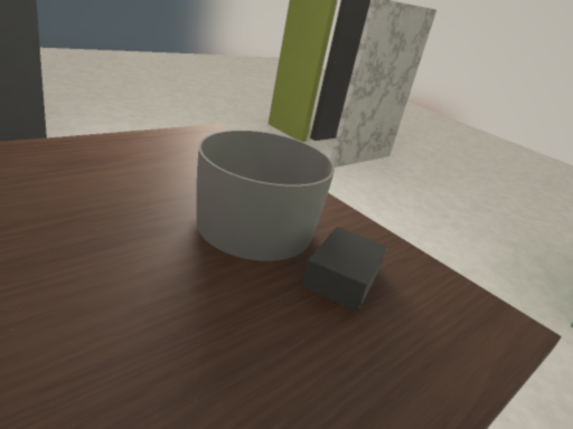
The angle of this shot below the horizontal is 28 deg.
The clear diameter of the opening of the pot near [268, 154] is 21.0 cm.
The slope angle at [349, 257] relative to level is 0 deg.
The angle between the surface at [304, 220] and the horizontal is 86 deg.
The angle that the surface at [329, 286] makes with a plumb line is 0 deg.
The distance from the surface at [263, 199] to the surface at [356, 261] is 16.3 cm.
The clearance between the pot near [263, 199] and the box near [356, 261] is 2.8 cm.
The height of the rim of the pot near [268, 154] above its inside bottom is 13.3 cm.
